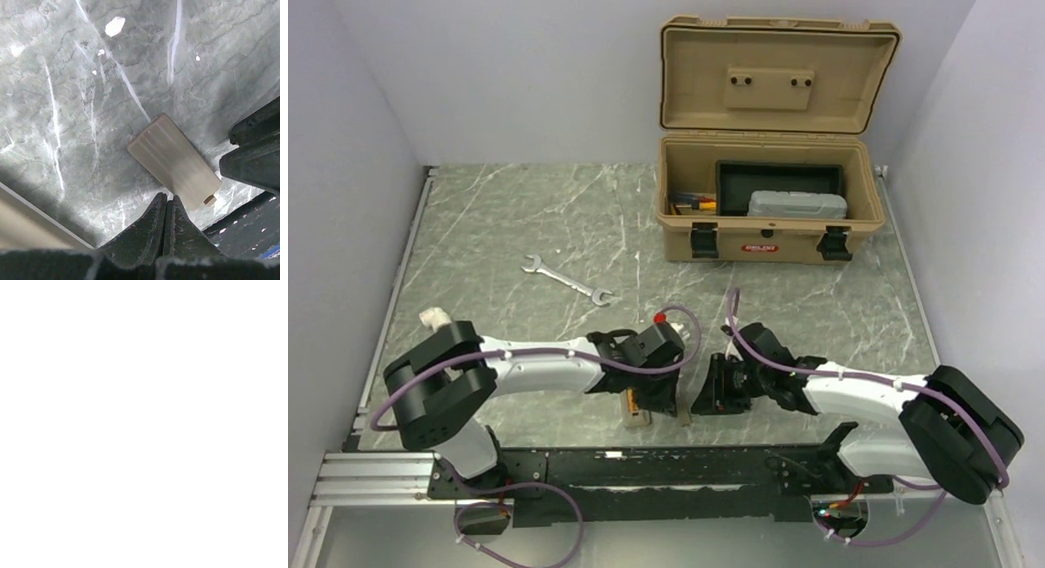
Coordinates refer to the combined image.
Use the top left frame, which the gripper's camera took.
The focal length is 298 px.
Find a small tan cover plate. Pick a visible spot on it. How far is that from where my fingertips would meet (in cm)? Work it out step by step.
Where the fingertips would meet: pixel (169, 199), depth ≈ 14.9 cm
Small tan cover plate: pixel (172, 162), depth ≈ 14.8 cm
Forward = object depth - fingertip depth = 14.8 - 14.9 = -0.1 cm
Right of the fingertips ≈ 0.2 cm
Down from the fingertips ≈ -1.9 cm
Total distance = sqrt(forward^2 + right^2 + down^2) = sqrt((-0.1)^2 + 0.2^2 + (-1.9)^2) = 1.9 cm
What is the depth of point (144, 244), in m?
0.085
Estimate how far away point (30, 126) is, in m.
0.114
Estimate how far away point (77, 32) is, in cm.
10.4
